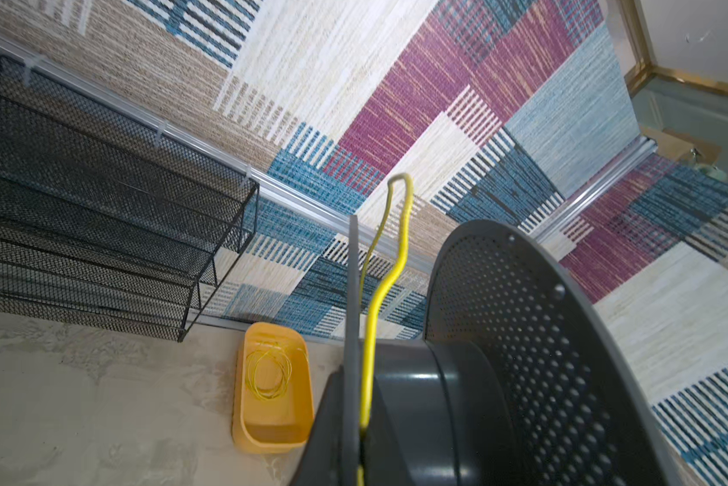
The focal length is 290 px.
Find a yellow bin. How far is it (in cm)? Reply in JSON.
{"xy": [272, 423], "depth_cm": 61.7}
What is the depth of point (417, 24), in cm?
44.6
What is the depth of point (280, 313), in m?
0.800
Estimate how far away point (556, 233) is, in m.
0.854
